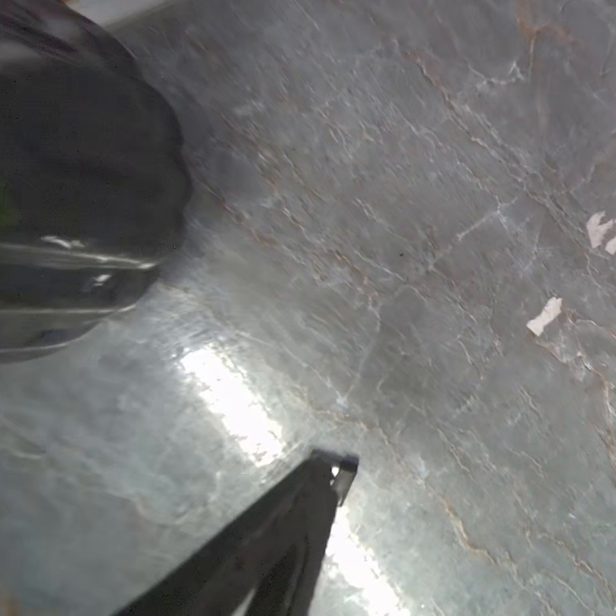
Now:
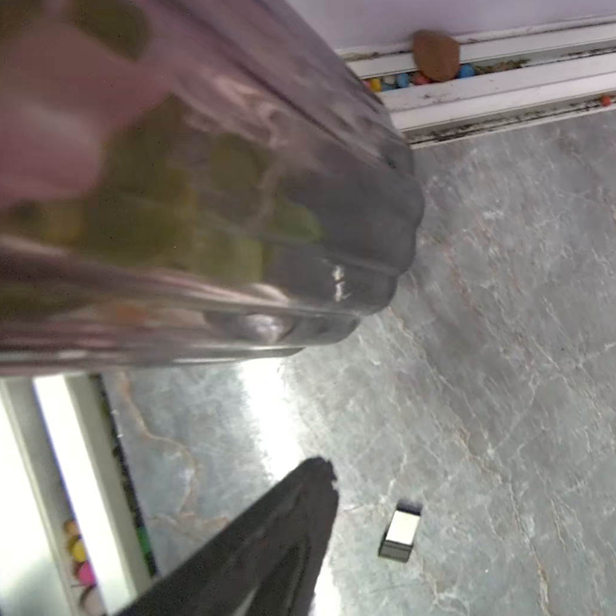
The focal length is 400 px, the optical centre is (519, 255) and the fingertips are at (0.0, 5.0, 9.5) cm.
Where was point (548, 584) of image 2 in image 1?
[461, 518]
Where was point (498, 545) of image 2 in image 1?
[385, 498]
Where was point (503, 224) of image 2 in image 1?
[268, 118]
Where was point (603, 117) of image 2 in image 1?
out of view
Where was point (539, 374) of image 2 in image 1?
[379, 293]
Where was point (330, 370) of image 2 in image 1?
[78, 367]
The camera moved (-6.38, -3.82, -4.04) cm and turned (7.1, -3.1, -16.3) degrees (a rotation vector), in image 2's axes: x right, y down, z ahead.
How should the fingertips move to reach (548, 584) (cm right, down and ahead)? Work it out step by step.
In image 1: (461, 518)
Lens distortion: small
Without the rotation = (461, 518) rotated by (-7.1, 3.1, 16.3) degrees = (394, 564)
Shift in x = 394 - 548 = -154 px
Pixels from centre = 394 - 519 = -125 px
Depth = (focal length * move right - pixels from centre * move ahead) / shift = (400 * (-6.38) - (-125) * (-4.04)) / (-154) = (-2552 - 505) / (-154) = -3057 / (-154) = 19.9 cm
Right of the camera: about 1.4 cm
Down from the camera: about 15.3 cm
From the fingertips = (right, down, depth) - fingertips = (1.4, 15.3, 19.9) - (0.0, 5.0, 9.5) = (1.4, 10.3, 10.4) cm
Between the fingers? no
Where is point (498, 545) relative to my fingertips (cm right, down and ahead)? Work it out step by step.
In image 1: (385, 498)
Lens distortion: small
Without the rotation = (385, 498) rotated by (-7.1, 3.1, 16.3) degrees = (325, 515)
Shift in x = 325 - 498 = -173 px
Pixels from centre = 325 - 519 = -194 px
Depth = (focal length * move right - pixels from centre * move ahead) / shift = (400 * (-6.38) - (-194) * (-4.04)) / (-173) = (-2552 - 783.76) / (-173) = -3335.76 / (-173) = 19.3 cm
Right of the camera: about -1.0 cm
Down from the camera: about 13.1 cm
From the fingertips = (right, down, depth) - fingertips = (-1.0, 13.1, 19.3) - (0.0, 5.0, 9.5) = (-1.0, 8.1, 9.8) cm
Between the fingers? no
